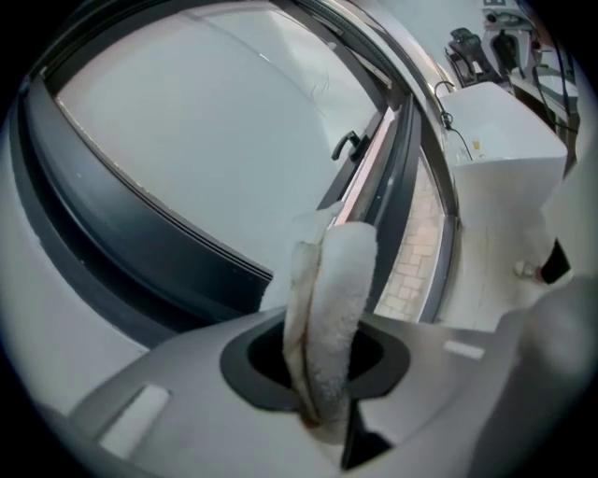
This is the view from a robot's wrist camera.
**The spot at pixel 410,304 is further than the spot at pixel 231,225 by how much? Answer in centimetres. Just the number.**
40.9

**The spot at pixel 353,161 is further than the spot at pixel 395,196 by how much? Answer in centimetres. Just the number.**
8.2

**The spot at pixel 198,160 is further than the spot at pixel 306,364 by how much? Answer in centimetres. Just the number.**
10.0

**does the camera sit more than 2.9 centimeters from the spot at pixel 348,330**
yes

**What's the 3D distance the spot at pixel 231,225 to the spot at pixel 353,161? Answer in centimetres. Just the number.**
28.6

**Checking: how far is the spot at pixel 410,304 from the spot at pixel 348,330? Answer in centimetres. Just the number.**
85.5

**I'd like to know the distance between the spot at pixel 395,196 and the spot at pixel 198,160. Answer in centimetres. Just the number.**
32.2

